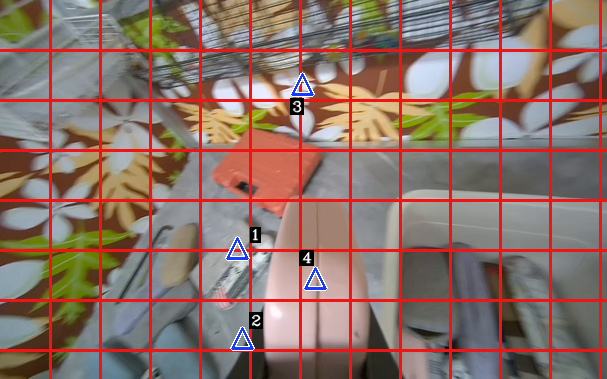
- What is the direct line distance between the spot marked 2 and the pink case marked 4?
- Approximately 0.437 m.
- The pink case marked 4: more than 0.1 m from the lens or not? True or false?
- False
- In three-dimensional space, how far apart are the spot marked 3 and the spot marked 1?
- Looks like 0.388 m.
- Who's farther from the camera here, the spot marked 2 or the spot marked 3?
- It would be the spot marked 3.
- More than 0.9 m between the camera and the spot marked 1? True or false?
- False
